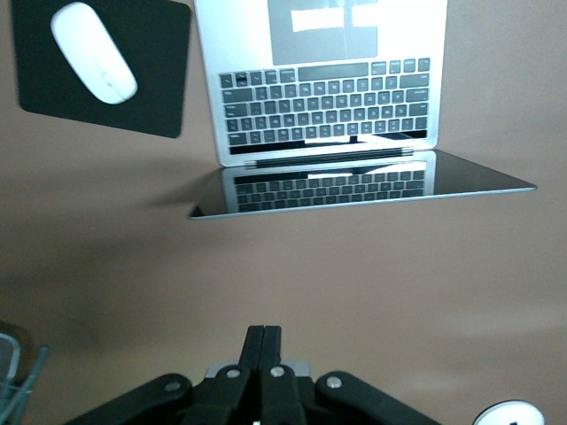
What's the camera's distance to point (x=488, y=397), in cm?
The camera is 65.7 cm from point (x=488, y=397).
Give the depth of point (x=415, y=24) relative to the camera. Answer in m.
0.421 m or so.
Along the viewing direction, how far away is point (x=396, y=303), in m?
Approximately 0.570 m.
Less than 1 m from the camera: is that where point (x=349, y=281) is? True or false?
true
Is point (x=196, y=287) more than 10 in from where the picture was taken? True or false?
true
